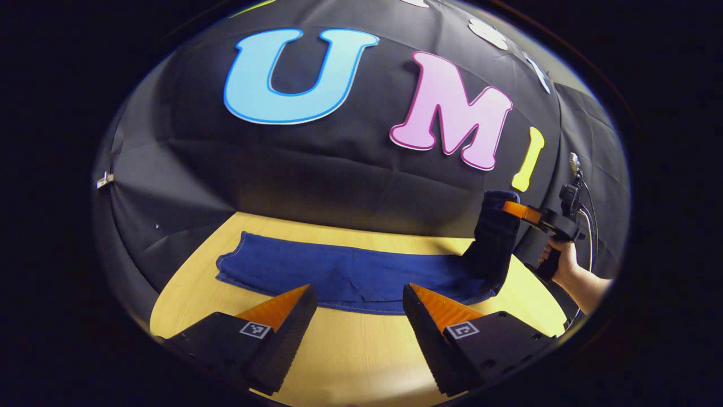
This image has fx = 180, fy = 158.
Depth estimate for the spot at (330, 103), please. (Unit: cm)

29.8 cm

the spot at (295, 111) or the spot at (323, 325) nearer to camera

the spot at (323, 325)

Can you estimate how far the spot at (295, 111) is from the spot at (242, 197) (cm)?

30.3 cm

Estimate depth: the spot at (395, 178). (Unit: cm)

43.2 cm

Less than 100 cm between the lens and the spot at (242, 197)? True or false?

true

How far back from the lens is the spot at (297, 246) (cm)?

41.5 cm

